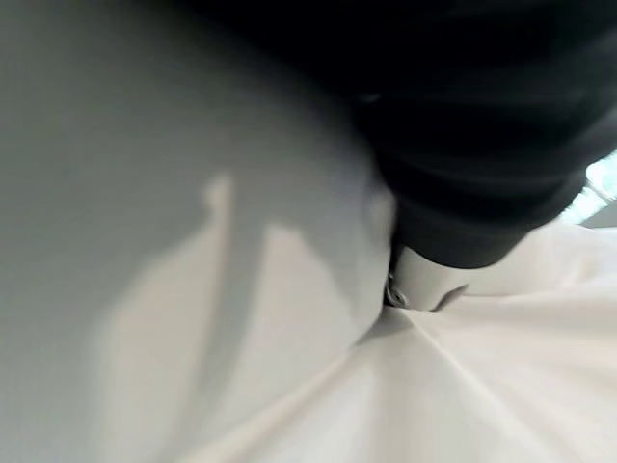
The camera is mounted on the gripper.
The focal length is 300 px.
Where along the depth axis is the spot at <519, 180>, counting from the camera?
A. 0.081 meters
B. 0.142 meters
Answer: A
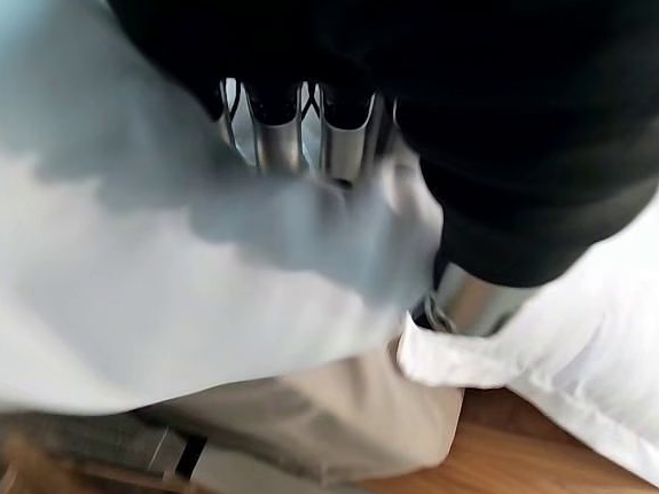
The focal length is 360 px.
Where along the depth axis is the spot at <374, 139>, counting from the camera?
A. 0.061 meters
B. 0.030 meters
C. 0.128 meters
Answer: C
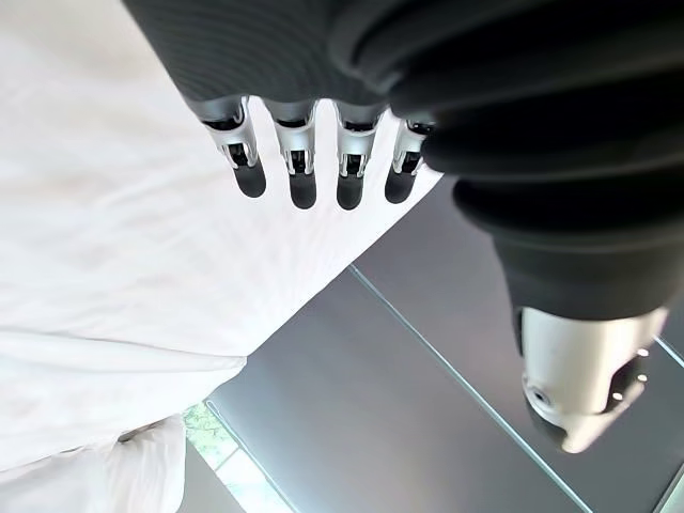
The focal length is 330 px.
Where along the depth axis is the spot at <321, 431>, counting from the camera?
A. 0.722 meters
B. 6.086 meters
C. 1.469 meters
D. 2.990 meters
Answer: C
